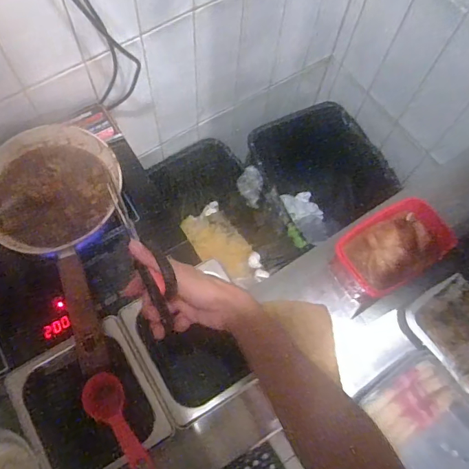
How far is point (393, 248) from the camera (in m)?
0.618
